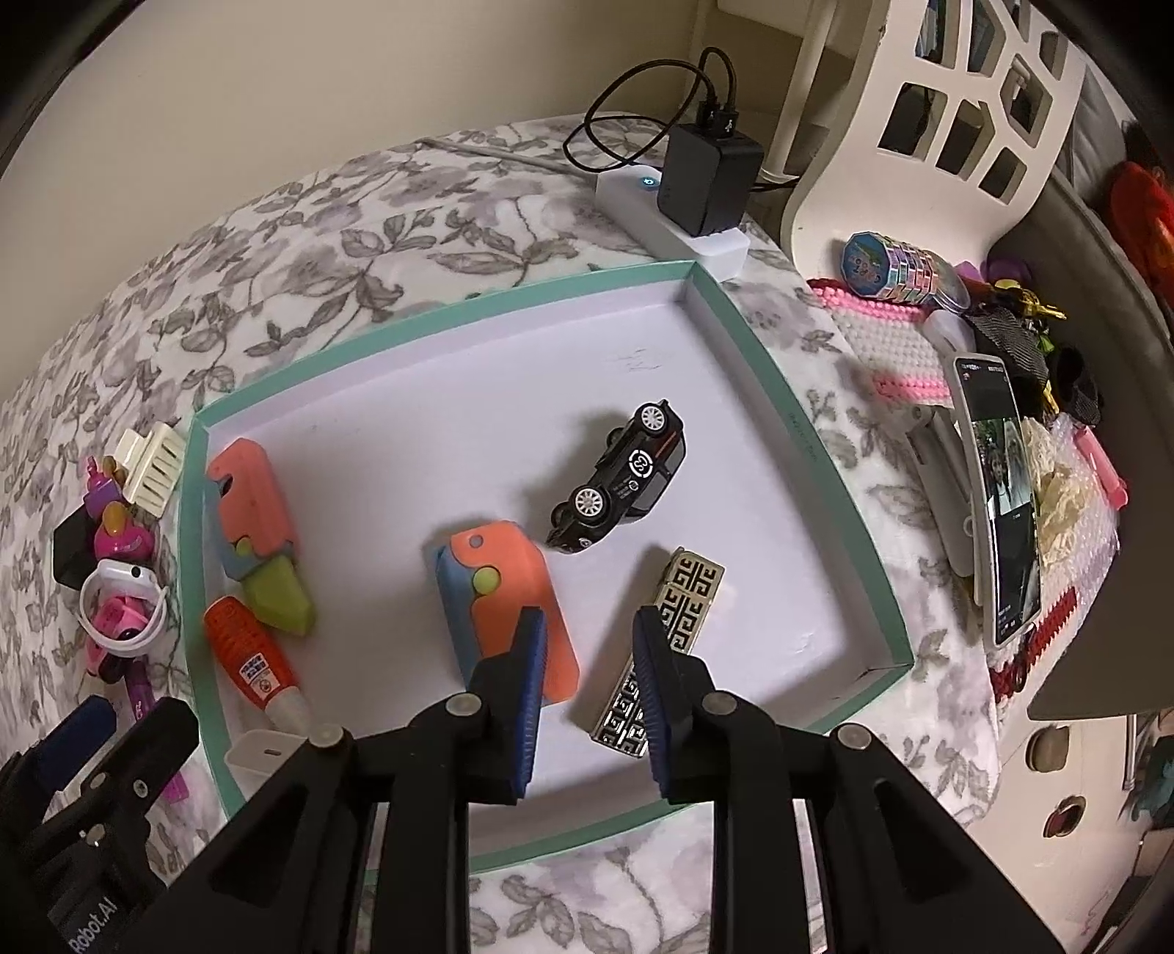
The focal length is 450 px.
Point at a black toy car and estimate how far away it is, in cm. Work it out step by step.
Location: (624, 478)
Edges: (569, 553), (676, 411)
Apparent size = √((676 - 569)² + (553 - 411)²) = 178 px
Real size ≈ 6.9 cm
Distance from the camera = focal length · real size / apparent size = 450 · 6.9 / 178 = 17.4 cm
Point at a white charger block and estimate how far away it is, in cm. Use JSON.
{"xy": [265, 753], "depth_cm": 11.3}
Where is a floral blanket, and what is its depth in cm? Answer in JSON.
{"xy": [309, 243], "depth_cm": 25.9}
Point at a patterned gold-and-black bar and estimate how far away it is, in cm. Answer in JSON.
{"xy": [691, 590], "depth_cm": 16.2}
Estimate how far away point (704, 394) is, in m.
0.215
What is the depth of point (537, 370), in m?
0.215
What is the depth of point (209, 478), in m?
0.167
